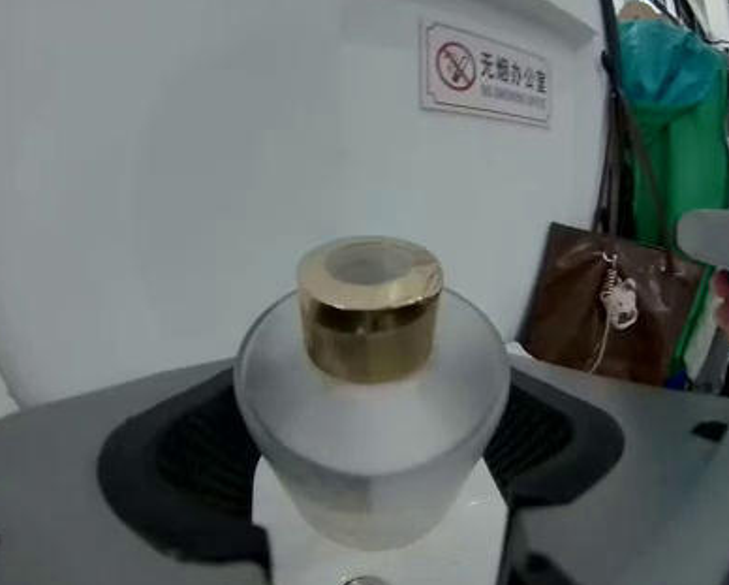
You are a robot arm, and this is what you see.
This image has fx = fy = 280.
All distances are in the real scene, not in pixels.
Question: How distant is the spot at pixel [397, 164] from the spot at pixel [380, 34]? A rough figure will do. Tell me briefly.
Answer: It comes to 153 mm.

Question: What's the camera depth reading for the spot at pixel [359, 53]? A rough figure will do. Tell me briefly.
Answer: Approximately 232 mm.

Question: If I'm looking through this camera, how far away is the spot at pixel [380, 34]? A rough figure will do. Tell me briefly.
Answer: The camera is 228 mm from the spot at pixel [380, 34].

